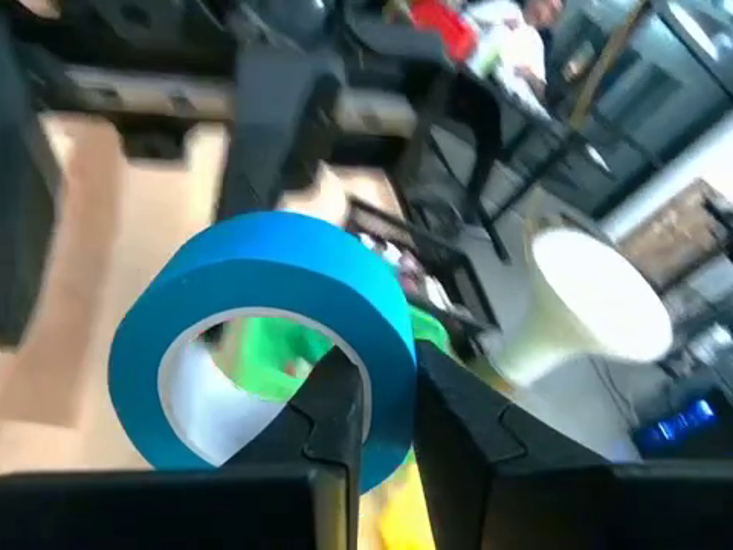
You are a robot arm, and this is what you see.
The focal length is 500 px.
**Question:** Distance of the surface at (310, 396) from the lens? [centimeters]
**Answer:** 7.8 cm

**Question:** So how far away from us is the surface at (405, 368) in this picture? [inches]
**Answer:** 3.6 in

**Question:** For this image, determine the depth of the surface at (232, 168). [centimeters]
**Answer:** 12.8 cm

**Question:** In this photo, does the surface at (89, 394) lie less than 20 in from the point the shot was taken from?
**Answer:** Yes

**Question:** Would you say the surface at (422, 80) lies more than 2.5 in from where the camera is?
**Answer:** Yes

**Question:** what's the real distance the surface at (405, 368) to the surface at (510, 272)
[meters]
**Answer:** 3.462 m

